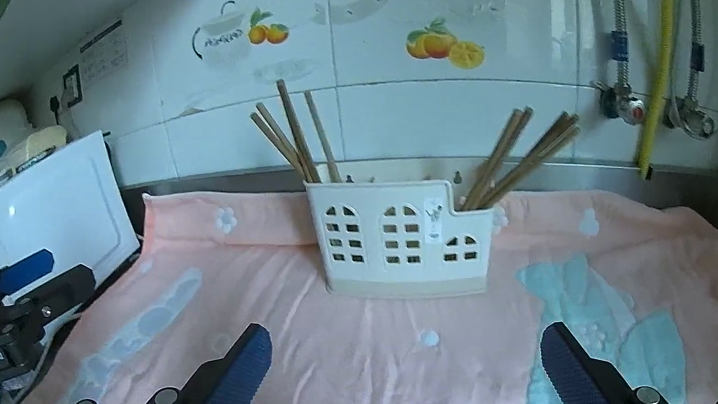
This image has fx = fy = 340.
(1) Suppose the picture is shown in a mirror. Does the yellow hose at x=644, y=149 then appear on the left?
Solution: Yes
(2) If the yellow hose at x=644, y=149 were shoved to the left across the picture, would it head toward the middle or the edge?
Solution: The middle
